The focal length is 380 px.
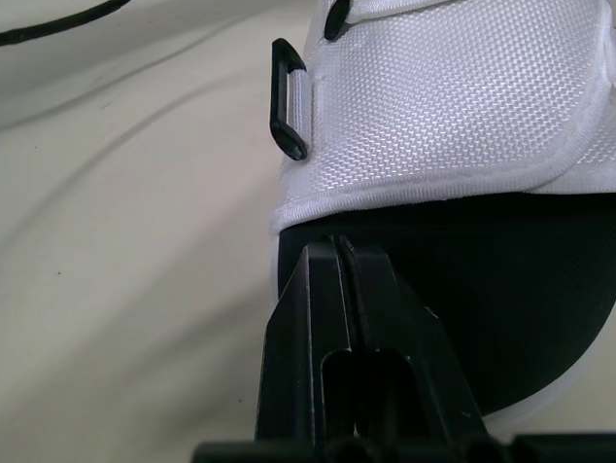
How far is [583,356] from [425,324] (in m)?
0.062

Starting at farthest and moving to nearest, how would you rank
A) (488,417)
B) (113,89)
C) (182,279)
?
(113,89)
(182,279)
(488,417)

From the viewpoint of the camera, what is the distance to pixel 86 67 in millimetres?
211

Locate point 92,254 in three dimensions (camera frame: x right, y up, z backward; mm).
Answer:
(-74, -8, -130)

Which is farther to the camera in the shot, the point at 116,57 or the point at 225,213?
the point at 116,57

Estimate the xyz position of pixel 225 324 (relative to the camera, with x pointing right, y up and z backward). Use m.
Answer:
(-0.023, -0.026, -0.108)

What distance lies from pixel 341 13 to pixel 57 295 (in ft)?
0.407

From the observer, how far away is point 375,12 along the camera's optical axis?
108 mm

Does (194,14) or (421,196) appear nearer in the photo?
(421,196)

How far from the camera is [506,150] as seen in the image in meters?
0.089

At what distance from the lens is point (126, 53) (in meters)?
0.214

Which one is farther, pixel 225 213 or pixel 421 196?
pixel 225 213

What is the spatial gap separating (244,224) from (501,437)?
0.093 metres

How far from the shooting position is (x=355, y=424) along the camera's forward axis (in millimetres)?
62

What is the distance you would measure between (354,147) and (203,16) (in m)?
0.187

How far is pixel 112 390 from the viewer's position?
101 mm

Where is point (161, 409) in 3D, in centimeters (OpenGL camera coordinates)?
(-3.7, -4.5, -9.6)

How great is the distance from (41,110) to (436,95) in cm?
19.4

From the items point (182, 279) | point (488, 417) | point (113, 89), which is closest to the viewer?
point (488, 417)

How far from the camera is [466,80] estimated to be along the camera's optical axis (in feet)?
0.316

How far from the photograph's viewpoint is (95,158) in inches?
6.37

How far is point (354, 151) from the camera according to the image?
10.0 centimetres

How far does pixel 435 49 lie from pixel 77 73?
198 mm
